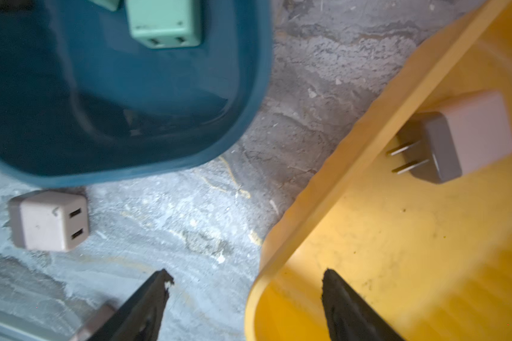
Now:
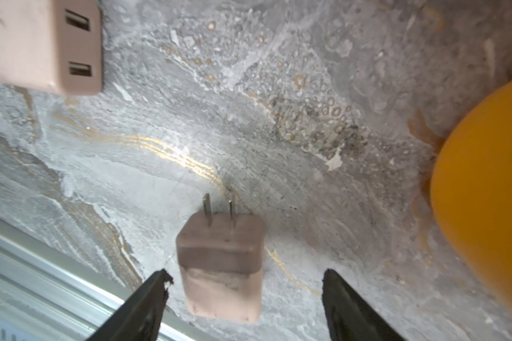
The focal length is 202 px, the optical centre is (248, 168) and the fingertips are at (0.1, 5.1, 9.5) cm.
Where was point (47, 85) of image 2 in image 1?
[60, 250]
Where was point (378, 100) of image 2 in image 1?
[233, 228]
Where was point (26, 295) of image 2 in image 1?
out of view
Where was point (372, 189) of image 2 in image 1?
[243, 270]
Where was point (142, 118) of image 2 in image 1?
[113, 247]
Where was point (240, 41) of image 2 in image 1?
[161, 207]
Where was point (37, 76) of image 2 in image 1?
[55, 247]
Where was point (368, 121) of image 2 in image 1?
[231, 238]
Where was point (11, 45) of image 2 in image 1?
[42, 235]
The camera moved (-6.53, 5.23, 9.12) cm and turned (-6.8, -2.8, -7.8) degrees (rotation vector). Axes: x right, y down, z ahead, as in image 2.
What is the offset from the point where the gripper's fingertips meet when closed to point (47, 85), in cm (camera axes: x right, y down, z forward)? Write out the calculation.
Same point in image 1: (60, 250)
Lens distortion: small, but non-square pixels can throw off triangulation
Depth by eye ≈ 8.4 cm
Right of the camera ≈ -8.4 cm
Down from the camera ≈ -3.2 cm
Offset = (right, down, depth) - fingertips = (-8.4, -3.2, 8.4) - (0.1, 5.1, 9.5) = (-8.5, -8.3, -1.1) cm
Between the fingers? no
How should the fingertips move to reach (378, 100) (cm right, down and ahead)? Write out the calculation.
Same point in image 1: (233, 228)
Lens distortion: small
Corrected for the turn = (233, 228) rotated by (6.8, 2.8, 7.8) degrees = (237, 201)
Disparity in x = 237 - 378 = -141 px
Pixels from centre = 237 - 248 = -11 px
Depth = (focal length · move right - pixels from centre · move ahead) / disparity = (202 · (-6.53) - (-11) · 9.12) / (-141) = (-1319.06 - (-100.32)) / (-141) = -1218.74 / (-141) = 8.6 cm
Right of the camera = (x - centre x) · depth / focal length = (378 - 248) · 8.6 / 202 = 5.5 cm
Down from the camera = (y - centre y) · depth / focal length = (100 - 168) · 8.6 / 202 = -2.9 cm
Offset = (right, down, depth) - fingertips = (5.5, -2.9, 8.6) - (0.1, 5.1, 9.5) = (5.4, -8.0, -0.9) cm
Between the fingers? no
